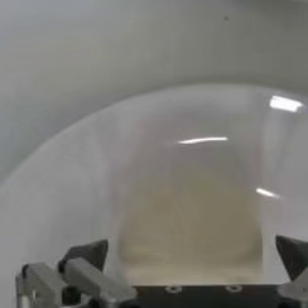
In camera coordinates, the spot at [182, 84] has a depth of 24.7 centimeters.
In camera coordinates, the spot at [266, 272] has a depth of 24.4 centimeters.
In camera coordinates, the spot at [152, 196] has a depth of 23.7 centimeters.
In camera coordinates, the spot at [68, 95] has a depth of 24.5 centimeters.
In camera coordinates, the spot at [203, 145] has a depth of 23.2 centimeters.
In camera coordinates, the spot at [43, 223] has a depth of 22.8 centimeters.
